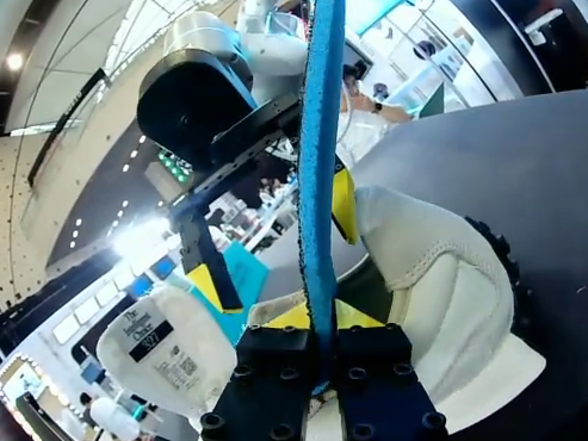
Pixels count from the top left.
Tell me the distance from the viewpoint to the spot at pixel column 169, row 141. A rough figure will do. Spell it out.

six inches

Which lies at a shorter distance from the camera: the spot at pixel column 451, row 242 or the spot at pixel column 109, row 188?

the spot at pixel column 451, row 242

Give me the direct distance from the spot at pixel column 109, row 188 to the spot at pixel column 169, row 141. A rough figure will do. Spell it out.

two hundred seventy-eight inches

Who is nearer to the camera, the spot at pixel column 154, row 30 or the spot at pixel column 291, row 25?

the spot at pixel column 291, row 25

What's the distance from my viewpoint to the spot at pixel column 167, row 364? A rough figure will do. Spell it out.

five inches

